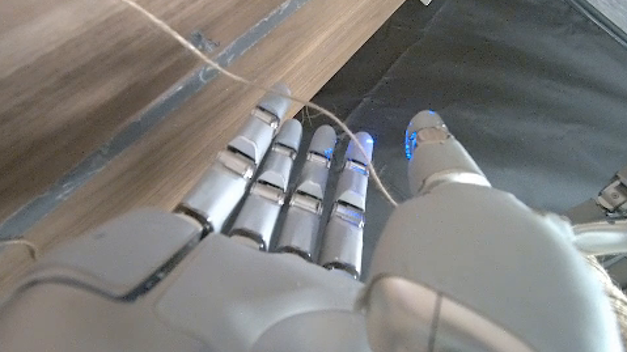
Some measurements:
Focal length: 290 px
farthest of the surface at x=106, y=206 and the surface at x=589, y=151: the surface at x=589, y=151
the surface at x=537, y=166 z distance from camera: 62.7 cm
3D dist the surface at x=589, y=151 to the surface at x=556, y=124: 9.1 cm
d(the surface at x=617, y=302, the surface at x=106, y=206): 30.3 cm
